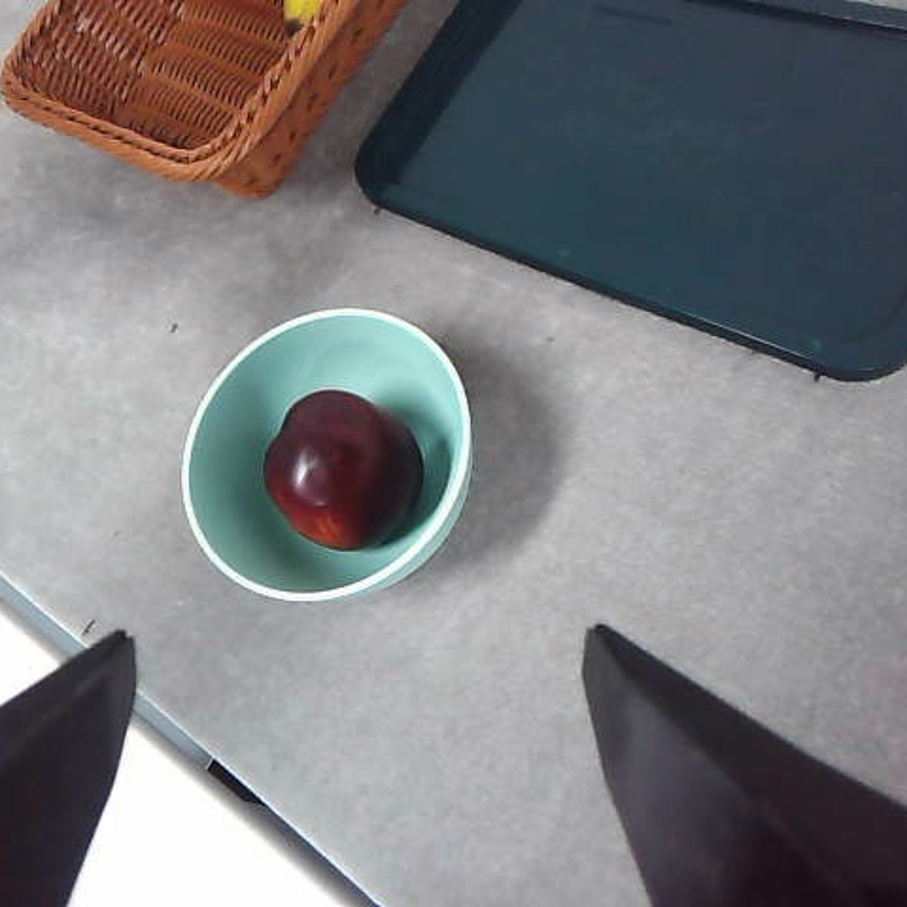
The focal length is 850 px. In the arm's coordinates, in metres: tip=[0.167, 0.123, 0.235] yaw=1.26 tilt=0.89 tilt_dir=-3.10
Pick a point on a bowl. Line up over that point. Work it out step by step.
Bowl: pixel (235, 426)
Spot straight below the gripper: (592, 779)
Gap right in the picture ~ -0.132 m
Gap up in the picture ~ 0.145 m
Picture right, in the arm's axes = (cos(yaw), sin(yaw)) = (cos(1.26), sin(1.26)) = (0.306, 0.952)
Picture up, in the arm's axes = (-sin(yaw), cos(yaw)) = (-0.952, 0.306)
Move = gap right * picture right + gap up * picture up = -0.132 * (0.306, 0.952) + 0.145 * (-0.952, 0.306) = (-0.178, -0.081) m
New position = tip + move = (0.167, 0.123) + (-0.178, -0.081) = (-0.011, 0.042) m
Distance to move = sqrt((-0.178)**2 + (-0.081)**2) = 0.196 m
Already lined up (within 0.02 m)? 0.196 >= 0.02, so no
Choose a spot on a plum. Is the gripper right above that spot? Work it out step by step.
Plum: pixel (342, 467)
Spot straight below the gripper: (592, 779)
Gap right in the picture ~ -0.071 m
Gap up in the picture ~ 0.106 m
Picture right, in the arm's axes = (cos(yaw), sin(yaw)) = (cos(1.26), sin(1.26)) = (0.306, 0.952)
Picture up, in the arm's axes = (-sin(yaw), cos(yaw)) = (-0.952, 0.306)
Move = gap right * picture right + gap up * picture up = -0.071 * (0.306, 0.952) + 0.106 * (-0.952, 0.306) = (-0.123, -0.035) m
New position = tip + move = (0.167, 0.123) + (-0.123, -0.035) = (0.044, 0.088) m
Distance to move = sqrt((-0.123)**2 + (-0.035)**2) = 0.128 m
Lined up (within 0.02 m)? 0.128 >= 0.02, so no
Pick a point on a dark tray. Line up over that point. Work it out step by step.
Dark tray: pixel (684, 171)
Spot straight below the gripper: (592, 779)
Gap right in the picture ~ 0.068 m
Gap up in the picture ~ 0.245 m
Picture right, in the arm's axes = (cos(yaw), sin(yaw)) = (cos(1.26), sin(1.26)) = (0.306, 0.952)
Picture up, in the arm's axes = (-sin(yaw), cos(yaw)) = (-0.952, 0.306)
Move = gap right * picture right + gap up * picture up = 0.068 * (0.306, 0.952) + 0.245 * (-0.952, 0.306) = (-0.212, 0.140) m
New position = tip + move = (0.167, 0.123) + (-0.212, 0.140) = (-0.045, 0.263) m
Distance to move = sqrt((-0.212)**2 + 0.140**2) = 0.254 m
Already lined up (within 0.02 m)? 0.254 >= 0.02, so no
